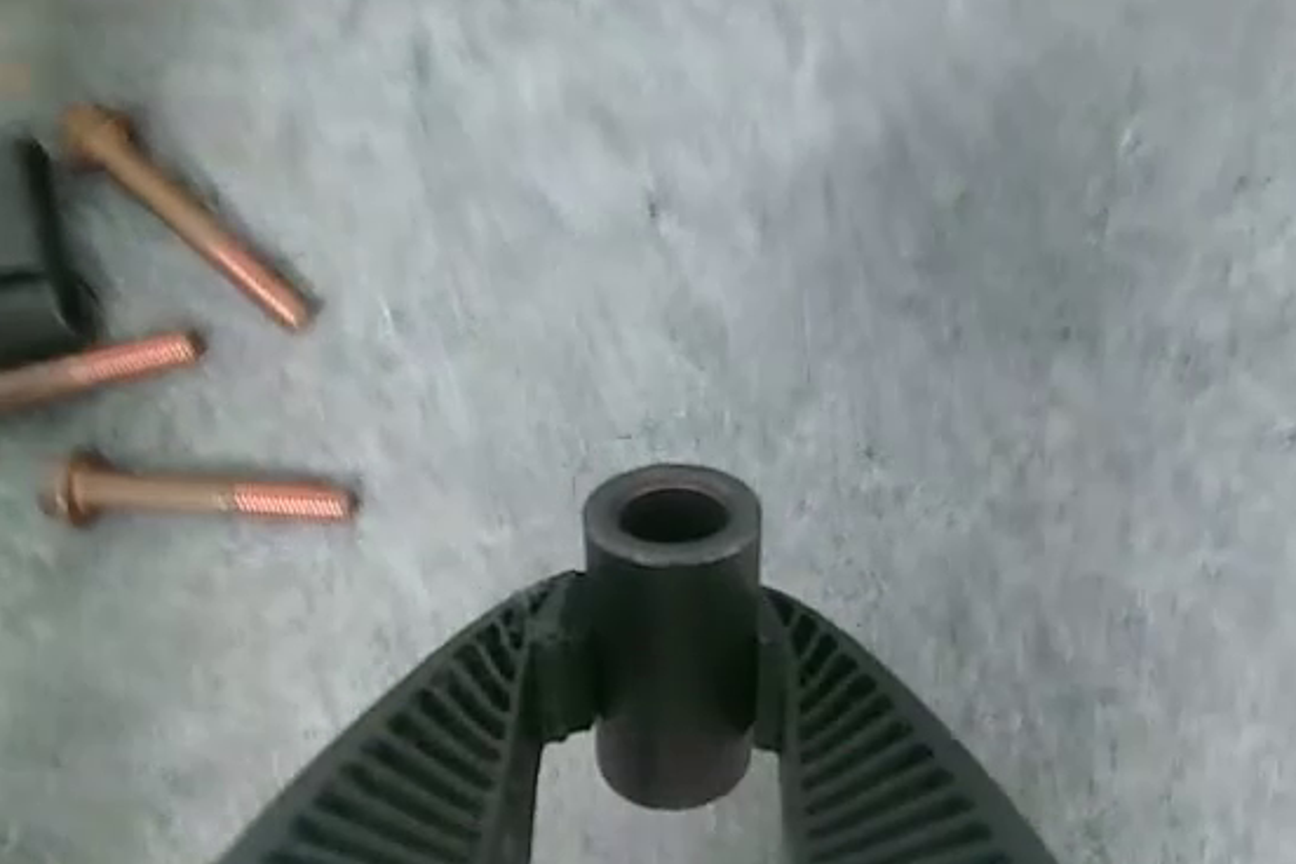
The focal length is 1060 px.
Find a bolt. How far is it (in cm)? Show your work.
Position in the image: (99, 139)
Edges: (66, 112), (311, 312)
Apparent size = √((311 − 66)² + (312 − 112)²) = 316 px
Physical size ≈ 7.7 cm
Distance from the camera = focal length × physical size ÷ apparent size = 1060 × 7.7 ÷ 316 = 25.8 cm
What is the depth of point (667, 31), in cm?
27.0
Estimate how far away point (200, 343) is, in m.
0.27
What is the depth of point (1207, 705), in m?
0.26
